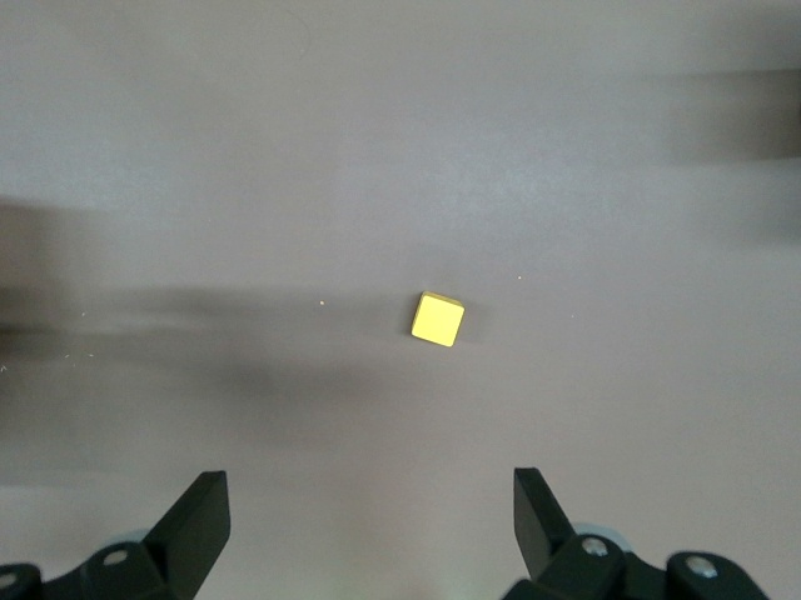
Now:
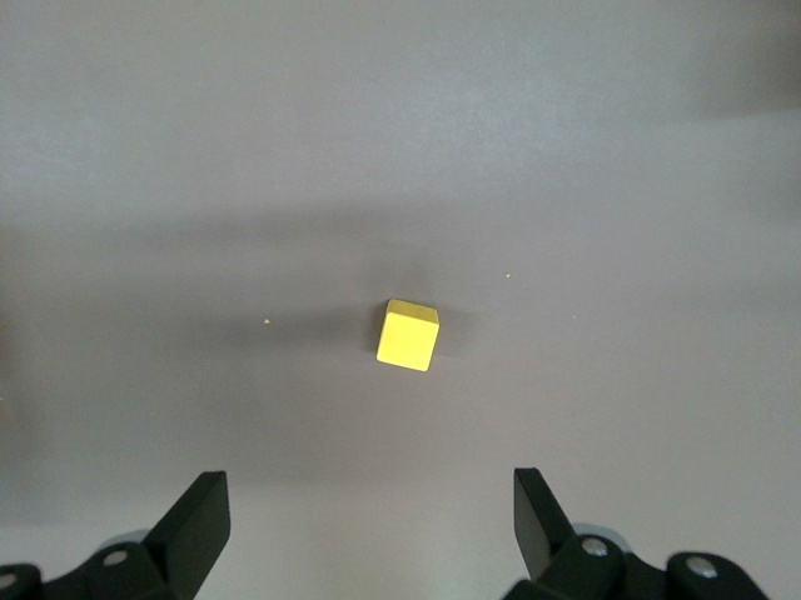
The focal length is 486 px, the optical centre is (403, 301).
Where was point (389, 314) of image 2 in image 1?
[424, 297]
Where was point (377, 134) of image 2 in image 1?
[424, 160]
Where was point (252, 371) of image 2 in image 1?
[304, 345]
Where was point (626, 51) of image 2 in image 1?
[615, 112]
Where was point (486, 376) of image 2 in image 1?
[497, 362]
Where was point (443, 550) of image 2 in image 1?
[452, 523]
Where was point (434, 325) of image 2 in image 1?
[461, 308]
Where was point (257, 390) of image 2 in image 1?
[306, 362]
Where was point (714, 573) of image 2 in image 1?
on the gripper
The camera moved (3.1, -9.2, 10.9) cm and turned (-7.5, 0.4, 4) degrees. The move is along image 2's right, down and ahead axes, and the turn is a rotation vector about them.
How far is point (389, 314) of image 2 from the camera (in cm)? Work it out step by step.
In image 1: (424, 297)
Lens distortion: small
With the camera's turn undone = (424, 297) rotated by (7.5, -0.4, -4) degrees = (418, 232)
Shift in y = 232 - 314 = -82 px
Pixels from centre = 232 - 301 = -69 px
Depth = (focal length * move down - pixels from centre * move ahead) / shift = (486 * (-9.2) - (-69) * 10.9) / (-82) = (-4471.2 - (-752.1)) / (-82) = -3719.1 / (-82) = 45.4 cm
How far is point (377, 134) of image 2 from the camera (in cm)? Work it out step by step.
In image 1: (424, 160)
Lens distortion: small
With the camera's turn undone = (424, 160) rotated by (7.5, -0.4, -4) degrees = (409, 87)
Shift in y = 87 - 134 = -47 px
Pixels from centre = 87 - 301 = -214 px
Depth = (focal length * move down - pixels from centre * move ahead) / shift = (486 * (-9.2) - (-214) * 10.9) / (-47) = (-4471.2 - (-2332.6)) / (-47) = -2138.6 / (-47) = 45.5 cm
